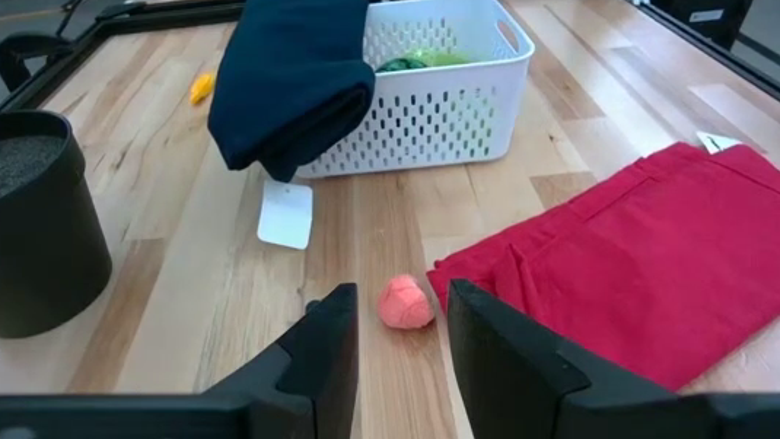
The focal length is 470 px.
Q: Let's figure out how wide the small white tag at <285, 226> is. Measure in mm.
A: 34 millimeters
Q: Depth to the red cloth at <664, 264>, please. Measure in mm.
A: 267 millimeters
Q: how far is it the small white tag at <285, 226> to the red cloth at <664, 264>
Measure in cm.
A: 23.1 centimeters
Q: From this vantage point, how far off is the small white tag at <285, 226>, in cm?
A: 32.2 centimeters
